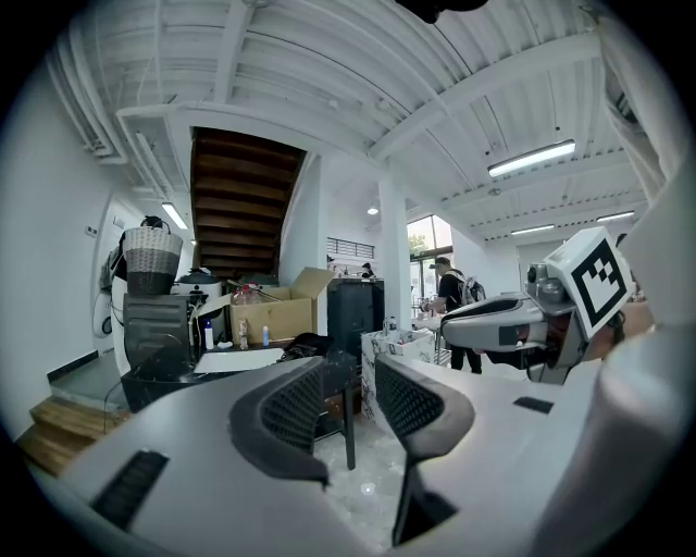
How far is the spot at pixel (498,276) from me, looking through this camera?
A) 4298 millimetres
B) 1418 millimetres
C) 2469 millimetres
A) 4298 millimetres
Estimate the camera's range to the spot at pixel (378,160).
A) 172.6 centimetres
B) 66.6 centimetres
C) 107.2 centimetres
A) 172.6 centimetres
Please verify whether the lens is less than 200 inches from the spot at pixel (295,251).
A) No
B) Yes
B) Yes
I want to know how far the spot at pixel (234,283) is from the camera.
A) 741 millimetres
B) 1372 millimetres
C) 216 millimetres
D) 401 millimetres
B) 1372 millimetres
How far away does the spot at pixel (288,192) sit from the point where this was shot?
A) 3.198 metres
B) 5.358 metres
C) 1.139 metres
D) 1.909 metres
D) 1.909 metres
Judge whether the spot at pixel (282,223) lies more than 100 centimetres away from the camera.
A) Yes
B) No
A) Yes
